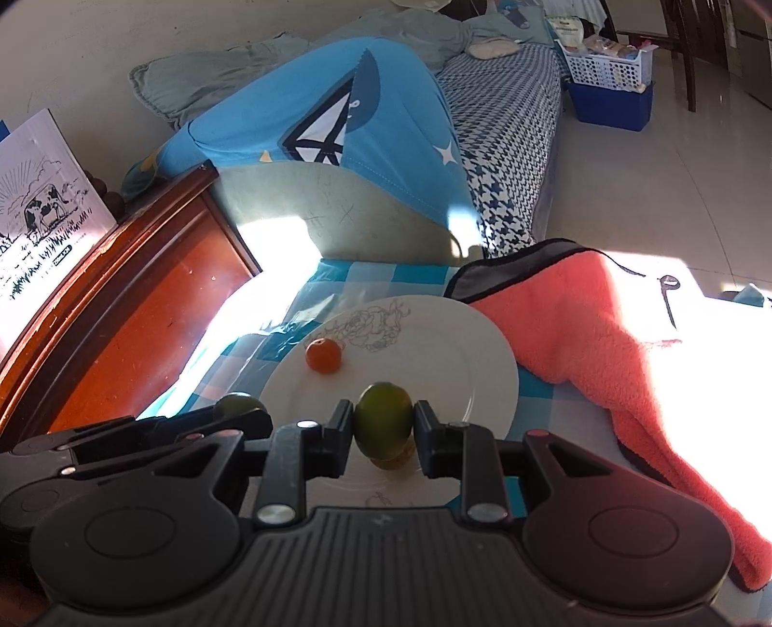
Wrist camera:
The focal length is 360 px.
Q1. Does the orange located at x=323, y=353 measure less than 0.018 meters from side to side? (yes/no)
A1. No

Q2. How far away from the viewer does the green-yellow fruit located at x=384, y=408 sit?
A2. 0.136 meters

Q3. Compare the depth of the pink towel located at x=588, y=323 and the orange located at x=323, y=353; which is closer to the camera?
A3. The pink towel

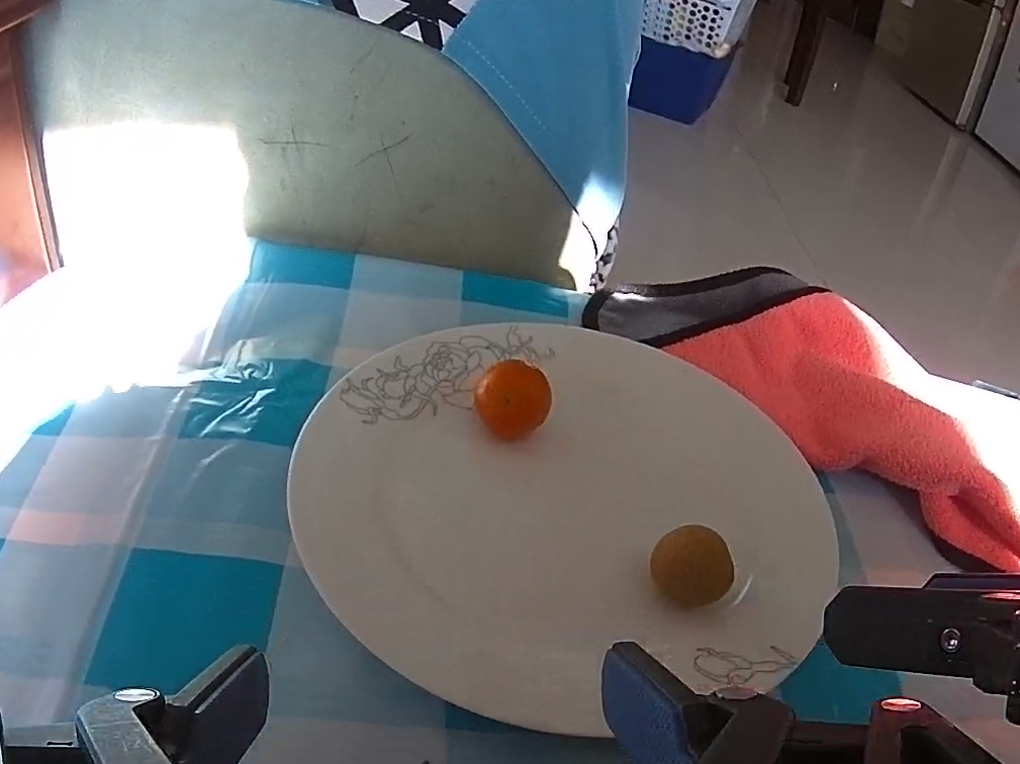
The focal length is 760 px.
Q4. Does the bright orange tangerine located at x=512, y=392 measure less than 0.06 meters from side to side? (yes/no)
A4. Yes

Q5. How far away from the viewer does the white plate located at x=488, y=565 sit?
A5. 0.256 meters

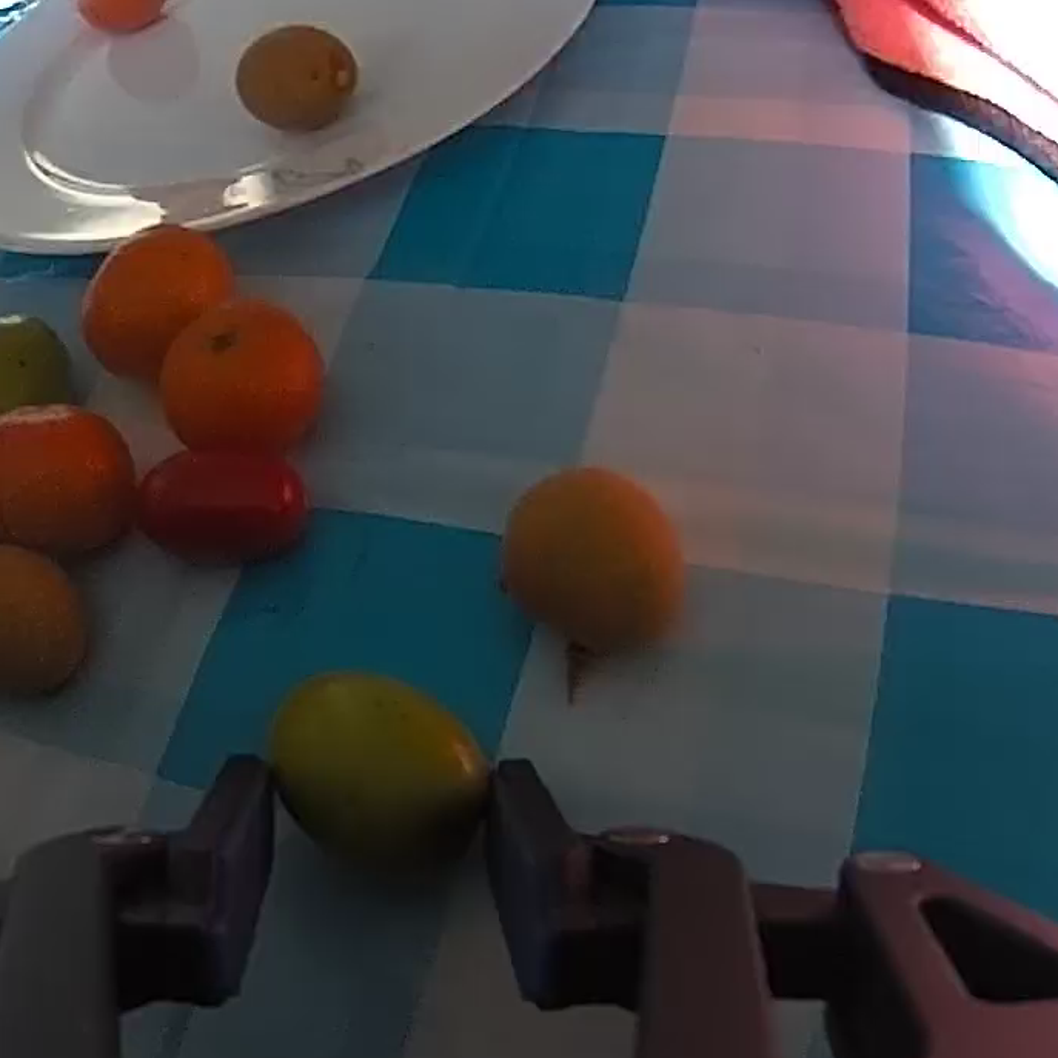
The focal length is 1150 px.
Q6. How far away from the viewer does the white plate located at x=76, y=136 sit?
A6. 0.314 meters

